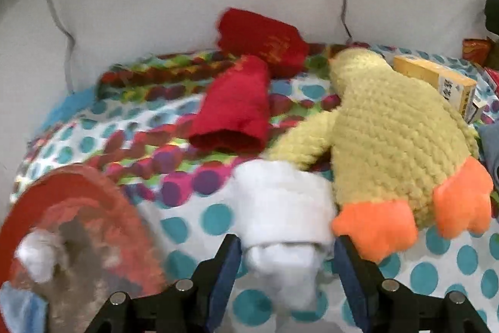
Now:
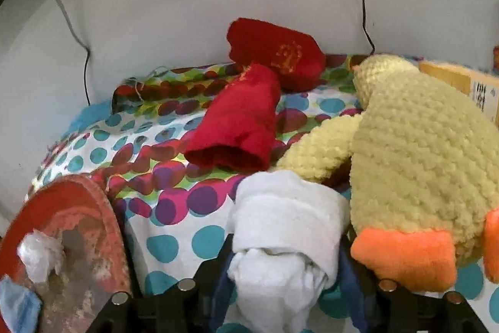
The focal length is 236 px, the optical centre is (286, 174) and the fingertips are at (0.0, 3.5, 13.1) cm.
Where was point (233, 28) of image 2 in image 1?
[224, 19]
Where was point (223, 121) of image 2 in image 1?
[225, 108]
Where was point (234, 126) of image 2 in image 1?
[236, 112]
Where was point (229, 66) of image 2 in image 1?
[216, 53]
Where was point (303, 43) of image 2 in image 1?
[289, 34]
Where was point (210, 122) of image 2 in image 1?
[212, 109]
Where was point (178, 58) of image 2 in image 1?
[164, 45]
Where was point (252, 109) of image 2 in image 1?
[250, 97]
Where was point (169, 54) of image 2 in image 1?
[155, 41]
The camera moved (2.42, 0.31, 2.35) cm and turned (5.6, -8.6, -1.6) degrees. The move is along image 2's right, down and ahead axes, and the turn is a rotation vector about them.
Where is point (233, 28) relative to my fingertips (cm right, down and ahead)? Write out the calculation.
Same point in image 1: (224, 19)
Lens distortion: too large to triangulate
Depth ≈ 19.7 cm
Right of the camera ≈ -5.3 cm
Down from the camera ≈ -14.4 cm
Offset = (right, down, depth) - fingertips = (-5.3, -14.4, 19.7) - (0.0, 3.5, 13.1) = (-5.3, -17.9, 6.6) cm
Between the fingers? no
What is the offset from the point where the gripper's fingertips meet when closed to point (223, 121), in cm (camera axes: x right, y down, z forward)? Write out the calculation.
Same point in image 1: (225, 108)
Lens distortion: small
Without the rotation = (225, 108) rotated by (-5.6, 8.6, 1.6) degrees = (264, 133)
Disparity in x = 264 - 223 = 41 px
Pixels from centre = 264 - 286 = -22 px
Depth = (focal length · move right - pixels from centre · move ahead) / disparity = (236 · 2.42 - (-22) · 2.35) / 41 = (571.12 - (-51.7)) / 41 = 622.82 / 41 = 15.2 cm
Right of the camera ≈ -4.3 cm
Down from the camera ≈ -3.6 cm
Offset = (right, down, depth) - fingertips = (-4.3, -3.6, 15.2) - (0.0, 3.5, 13.1) = (-4.3, -7.1, 2.1) cm
Between the fingers? no
